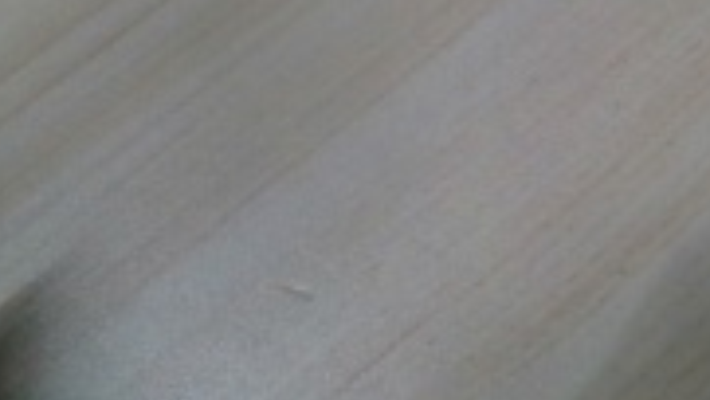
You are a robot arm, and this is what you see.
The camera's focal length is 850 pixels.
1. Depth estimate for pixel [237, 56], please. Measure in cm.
15.5cm.
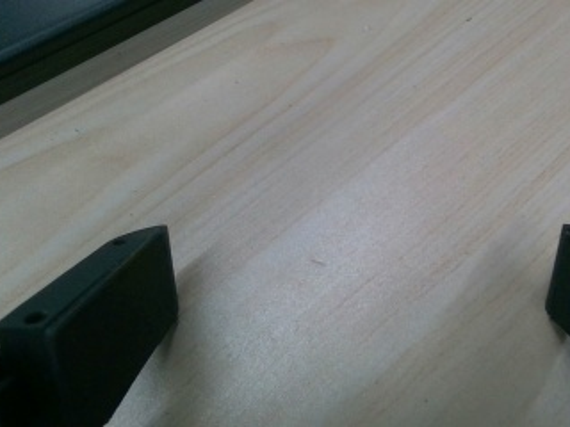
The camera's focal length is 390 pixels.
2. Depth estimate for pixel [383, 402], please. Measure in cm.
11.2cm.
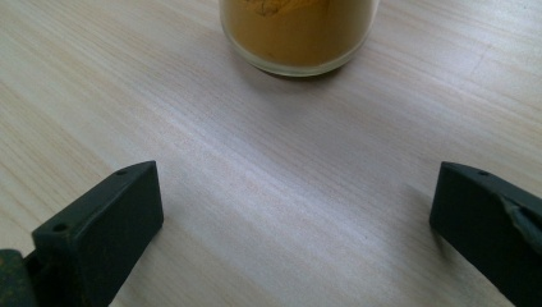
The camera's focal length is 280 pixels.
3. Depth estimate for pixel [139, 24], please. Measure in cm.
15.5cm.
